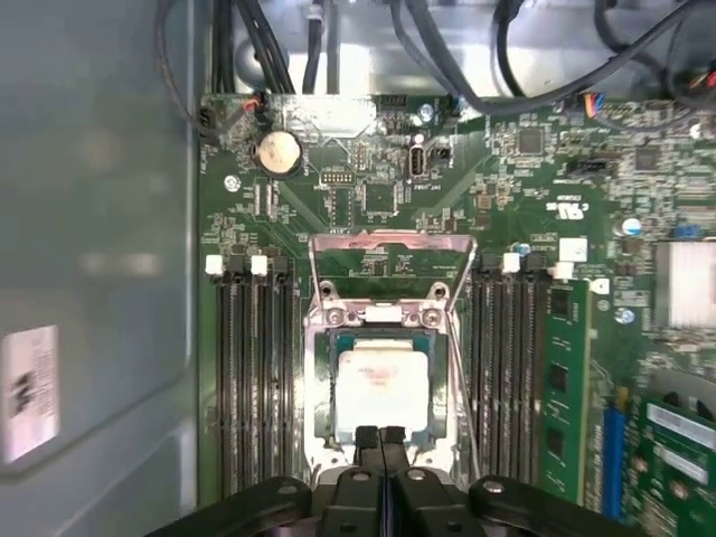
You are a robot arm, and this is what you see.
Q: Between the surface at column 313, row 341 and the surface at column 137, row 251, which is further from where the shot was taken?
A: surface at column 313, row 341
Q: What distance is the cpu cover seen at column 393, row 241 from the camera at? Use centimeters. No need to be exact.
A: 22
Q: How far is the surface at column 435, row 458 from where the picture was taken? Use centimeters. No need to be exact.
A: 22
